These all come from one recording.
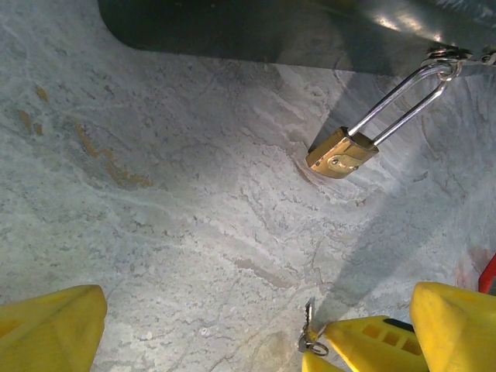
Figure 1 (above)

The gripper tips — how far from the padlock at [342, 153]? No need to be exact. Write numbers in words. Eighty-nine millimetres.
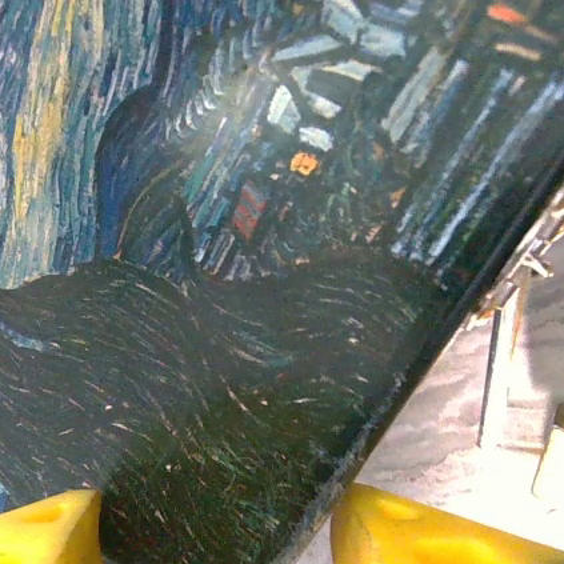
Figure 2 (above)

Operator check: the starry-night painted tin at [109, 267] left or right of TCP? Left.
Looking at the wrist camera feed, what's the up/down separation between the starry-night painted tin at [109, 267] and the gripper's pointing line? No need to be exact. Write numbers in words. Up by forty-three millimetres.
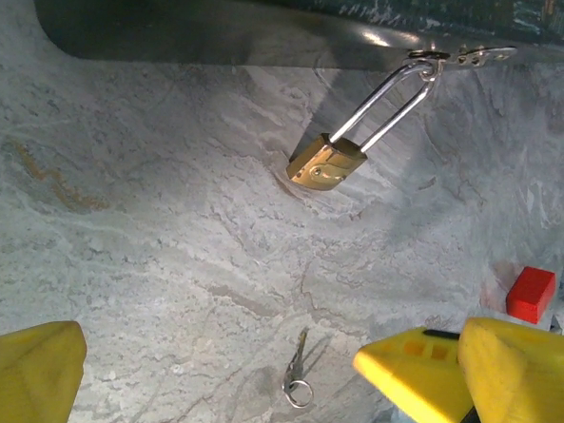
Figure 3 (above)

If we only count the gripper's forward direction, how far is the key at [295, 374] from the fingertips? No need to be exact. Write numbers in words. Seventy-seven millimetres.
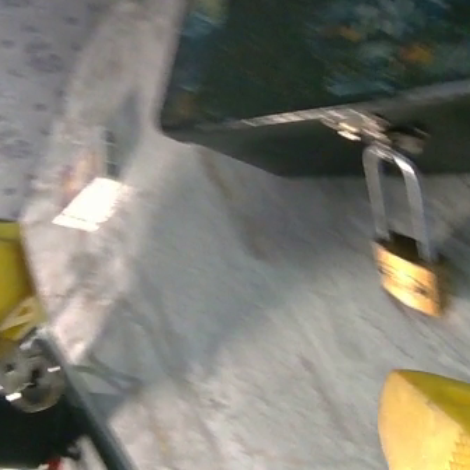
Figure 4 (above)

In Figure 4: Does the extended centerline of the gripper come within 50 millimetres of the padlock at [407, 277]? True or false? False.
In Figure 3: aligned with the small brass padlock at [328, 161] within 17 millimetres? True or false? False.
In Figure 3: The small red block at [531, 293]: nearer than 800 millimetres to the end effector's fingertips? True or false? True.
